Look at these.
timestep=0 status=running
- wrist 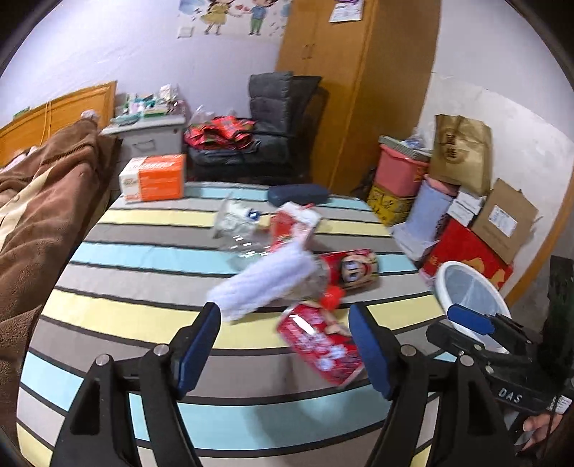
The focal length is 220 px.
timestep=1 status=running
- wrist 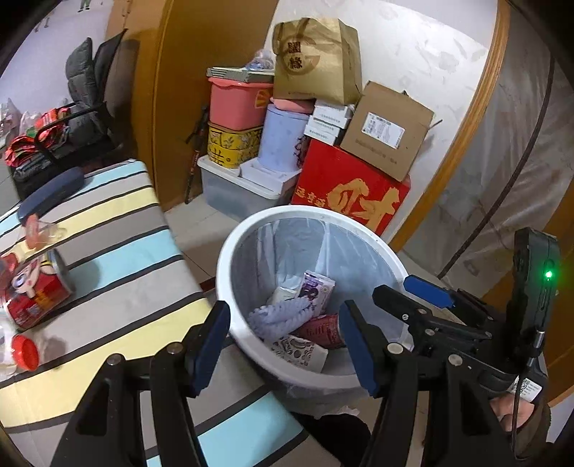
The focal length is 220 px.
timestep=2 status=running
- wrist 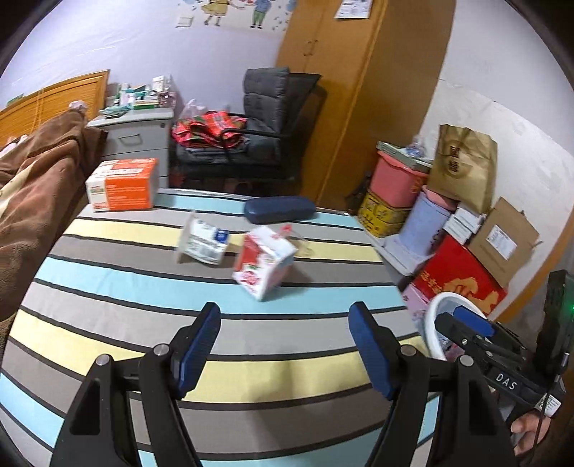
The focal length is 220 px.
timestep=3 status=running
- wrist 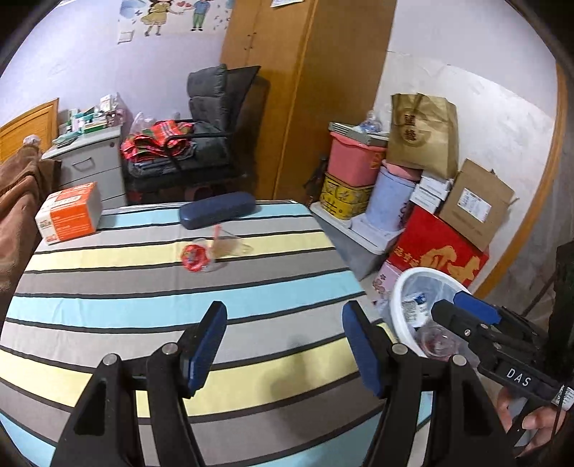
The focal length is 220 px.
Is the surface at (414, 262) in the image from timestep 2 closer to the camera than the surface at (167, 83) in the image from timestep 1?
No.

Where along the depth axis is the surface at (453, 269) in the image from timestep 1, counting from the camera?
1013 mm.

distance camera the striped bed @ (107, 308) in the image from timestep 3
196 mm.

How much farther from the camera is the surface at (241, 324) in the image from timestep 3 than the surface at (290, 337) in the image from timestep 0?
48 mm.

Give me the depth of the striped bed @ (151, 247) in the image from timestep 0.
272 mm.

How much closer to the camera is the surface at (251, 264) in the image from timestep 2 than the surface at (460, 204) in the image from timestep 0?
457 mm.

